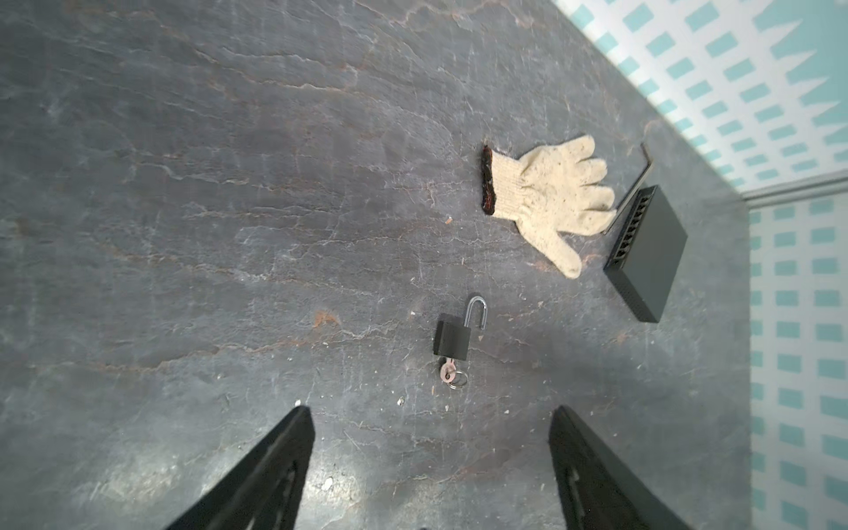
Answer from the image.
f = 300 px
To bring the cream knitted work glove and the gripper together by moving only the cream knitted work glove, which way should it go in the camera view: left or right?
left
Relative to the cream knitted work glove, is a leftward gripper move in the camera view a move away from or toward it?
away from
If you index the photo as a matrix with rows counted from the top, does the dark metal padlock sit in an earlier row than the cream knitted work glove?
no
If the photo were rotated 90 degrees clockwise, which would be further left: the cream knitted work glove or the dark metal padlock?
the dark metal padlock
